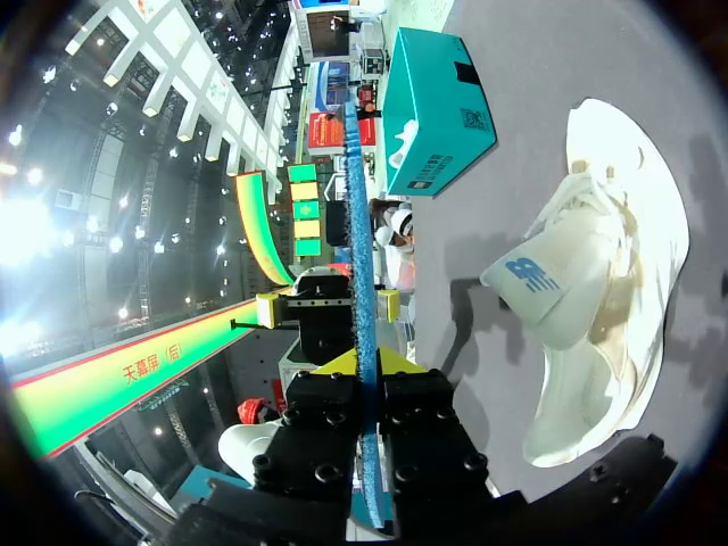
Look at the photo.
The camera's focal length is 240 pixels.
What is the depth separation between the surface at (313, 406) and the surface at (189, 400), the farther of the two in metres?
3.83 meters
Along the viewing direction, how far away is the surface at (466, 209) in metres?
0.47 meters
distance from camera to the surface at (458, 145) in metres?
0.35 meters
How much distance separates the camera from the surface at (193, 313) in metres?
4.73 meters
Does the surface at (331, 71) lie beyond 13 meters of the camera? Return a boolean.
False
